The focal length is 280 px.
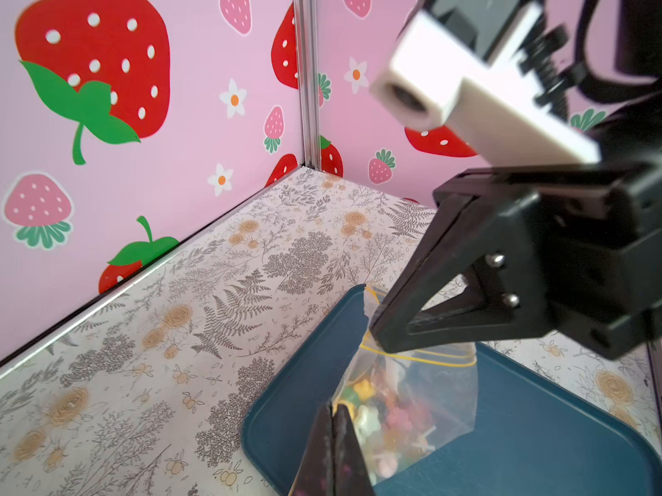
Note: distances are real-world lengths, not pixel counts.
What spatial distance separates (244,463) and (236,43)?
0.612 meters

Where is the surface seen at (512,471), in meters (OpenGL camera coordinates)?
(0.182, -0.210, -0.268)

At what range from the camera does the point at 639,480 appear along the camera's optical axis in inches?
10.24

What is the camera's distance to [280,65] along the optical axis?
0.621 meters

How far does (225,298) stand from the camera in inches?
17.18

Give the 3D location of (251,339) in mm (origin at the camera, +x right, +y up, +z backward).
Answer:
(-110, -120, -386)

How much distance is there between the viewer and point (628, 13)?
9.6cm

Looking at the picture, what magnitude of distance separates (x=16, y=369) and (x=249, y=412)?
332 millimetres

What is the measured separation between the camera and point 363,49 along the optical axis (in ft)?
1.815

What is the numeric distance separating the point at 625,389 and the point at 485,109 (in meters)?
0.429

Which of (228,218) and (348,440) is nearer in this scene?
(348,440)

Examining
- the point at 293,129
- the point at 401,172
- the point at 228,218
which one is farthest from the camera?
the point at 293,129

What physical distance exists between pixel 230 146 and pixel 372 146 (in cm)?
31.3

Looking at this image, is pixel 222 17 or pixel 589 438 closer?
pixel 589 438

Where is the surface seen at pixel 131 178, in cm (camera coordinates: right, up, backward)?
(-30.9, 10.0, -43.8)

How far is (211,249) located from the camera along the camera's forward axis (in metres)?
0.518

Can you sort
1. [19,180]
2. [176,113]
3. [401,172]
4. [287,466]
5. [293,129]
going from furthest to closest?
[293,129] > [401,172] > [176,113] > [19,180] > [287,466]

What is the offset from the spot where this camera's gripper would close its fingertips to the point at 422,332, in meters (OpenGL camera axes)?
(0.038, 0.018, -0.026)

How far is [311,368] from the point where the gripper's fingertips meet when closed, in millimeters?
272

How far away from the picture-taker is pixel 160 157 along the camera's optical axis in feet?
1.534

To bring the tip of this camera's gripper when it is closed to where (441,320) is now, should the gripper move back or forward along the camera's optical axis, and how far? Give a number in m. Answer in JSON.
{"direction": "forward", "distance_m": 0.027}

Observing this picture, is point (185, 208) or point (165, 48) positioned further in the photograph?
point (185, 208)

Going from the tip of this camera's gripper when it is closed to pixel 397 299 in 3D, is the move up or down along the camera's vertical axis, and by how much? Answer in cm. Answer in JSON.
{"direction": "up", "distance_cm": 3.1}

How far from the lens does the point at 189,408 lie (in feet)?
1.068

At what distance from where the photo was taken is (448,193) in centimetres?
13.3

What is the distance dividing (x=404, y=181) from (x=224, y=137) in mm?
398

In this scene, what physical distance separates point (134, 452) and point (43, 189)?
31.7 cm
